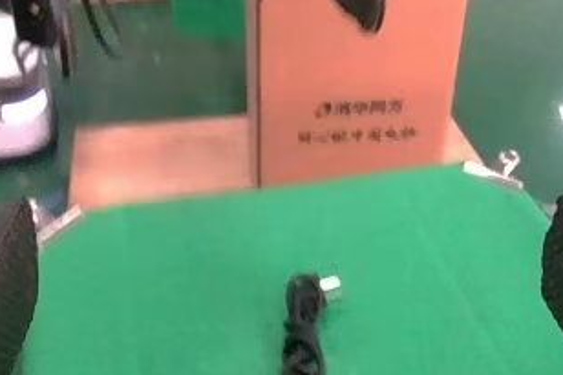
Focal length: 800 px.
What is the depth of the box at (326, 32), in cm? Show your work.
Physical span ≈ 41.4 cm
Endpoints: (249, 32), (461, 32)
Span in the image = 461 - 249 = 212 px
Distance from the camera = focal length * physical span / span in the image = 800 * 41.4 / 212 = 156.2 cm
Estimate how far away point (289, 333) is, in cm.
77.4
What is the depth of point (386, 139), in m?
1.70
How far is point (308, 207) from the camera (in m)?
0.96
